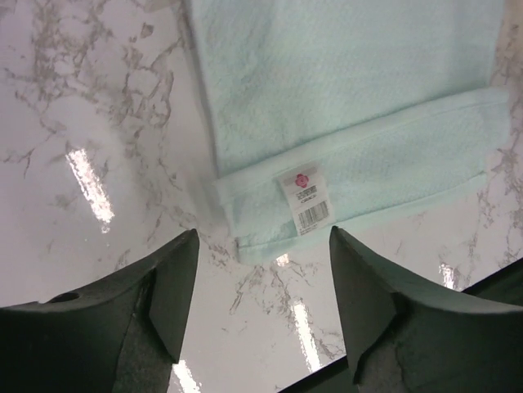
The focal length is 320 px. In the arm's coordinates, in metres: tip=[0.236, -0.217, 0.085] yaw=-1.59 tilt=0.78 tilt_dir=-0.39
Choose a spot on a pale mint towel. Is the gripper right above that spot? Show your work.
Pale mint towel: at (298, 71)
Spot straight below the gripper: (227, 208)
Error right in the picture ≈ 0.050 m
Error up in the picture ≈ 0.091 m
Picture right, in the arm's axes = (cos(yaw), sin(yaw)) = (cos(-1.59), sin(-1.59)) = (-0.019, -1.000)
Picture up, in the arm's axes = (-sin(yaw), cos(yaw)) = (1.000, -0.019)
Move = error right × picture right + error up × picture up = 0.050 × (-0.019, -1.000) + 0.091 × (1.000, -0.019) = (0.090, -0.052) m
Goal = tip + move = (0.236, -0.217) + (0.090, -0.052) = (0.326, -0.269) m
Distance to move = √(0.090² + (-0.052)²) = 0.104 m
Lined up (within 0.02 m)? 0.104 ≥ 0.02, so no
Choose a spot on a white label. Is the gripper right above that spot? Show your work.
White label: at (304, 186)
Spot straight below the gripper: (227, 208)
Error right in the picture ≈ 0.057 m
Error up in the picture ≈ 0.012 m
Picture right, in the arm's axes = (cos(yaw), sin(yaw)) = (cos(-1.59), sin(-1.59)) = (-0.019, -1.000)
Picture up, in the arm's axes = (-sin(yaw), cos(yaw)) = (1.000, -0.019)
Move = error right × picture right + error up × picture up = 0.057 × (-0.019, -1.000) + 0.012 × (1.000, -0.019) = (0.011, -0.057) m
Goal = tip + move = (0.236, -0.217) + (0.011, -0.057) = (0.247, -0.274) m
Distance to move = √(0.011² + (-0.057)²) = 0.058 m
Lined up (within 0.02 m)? 0.058 ≥ 0.02, so no
